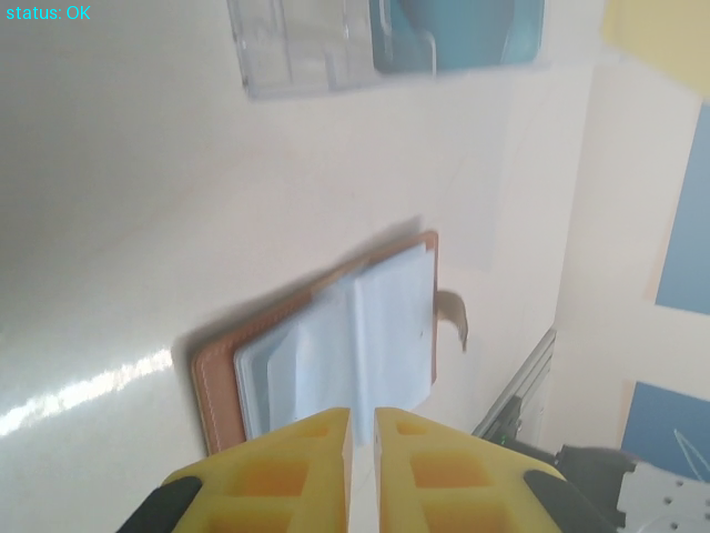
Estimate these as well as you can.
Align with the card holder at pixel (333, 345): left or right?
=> Left
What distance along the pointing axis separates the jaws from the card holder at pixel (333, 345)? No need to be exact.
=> About 0.09 m
